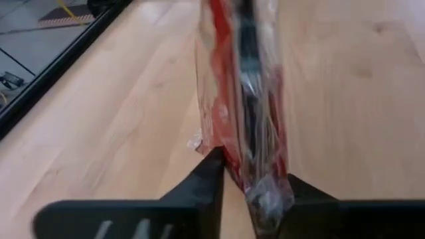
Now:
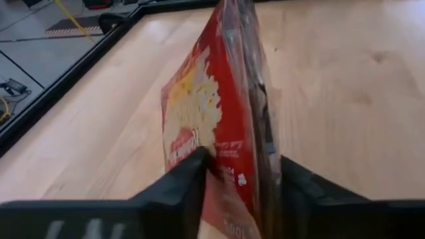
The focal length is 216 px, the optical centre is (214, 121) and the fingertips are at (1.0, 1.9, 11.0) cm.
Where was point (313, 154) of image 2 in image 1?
[310, 128]
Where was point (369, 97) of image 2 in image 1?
[370, 70]
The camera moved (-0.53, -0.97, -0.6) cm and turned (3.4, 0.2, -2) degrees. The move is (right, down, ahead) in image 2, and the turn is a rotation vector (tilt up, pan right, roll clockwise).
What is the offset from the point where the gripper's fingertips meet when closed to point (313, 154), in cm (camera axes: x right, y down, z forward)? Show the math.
Same point in image 1: (310, 128)
Lens distortion: small
Without the rotation = (310, 128) rotated by (-3.4, -0.2, 2) degrees = (309, 144)
Parallax in y = 144 - 154 = -10 px
Pixels from centre = 144 - 121 = 23 px
Depth = (focal length × move down - pixels from centre × move ahead) / parallax = (216 × (-0.97) - 23 × (-0.6)) / (-10) = (-209.52 - (-13.8)) / (-10) = -195.72 / (-10) = 19.6 cm
Right of the camera = (x - centre x) × depth / focal length = (313 - 214) × 19.6 / 216 = 9.0 cm
Down from the camera = (y - centre y) × depth / focal length = (154 - 121) × 19.6 / 216 = 3.0 cm
Offset = (right, down, depth) - fingertips = (9.0, 3.0, 19.6) - (1.0, 1.9, 11.0) = (8.0, 1.1, 8.6) cm
Would the fingertips close on that exact spot? no
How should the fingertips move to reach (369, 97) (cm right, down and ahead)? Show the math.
Same point in image 1: (370, 70)
Lens distortion: small
Without the rotation = (370, 70) rotated by (-3.4, -0.2, 2) degrees = (369, 89)
Parallax in y = 89 - 97 = -8 px, too small to triangulate
Estimated depth ≈ 23.1 cm
Right of the camera ≈ 16.8 cm
Down from the camera ≈ -2.7 cm
Offset = (right, down, depth) - fingertips = (16.8, -2.7, 23.1) - (1.0, 1.9, 11.0) = (15.8, -4.6, 12.1) cm
Would the fingertips close on that exact spot? no
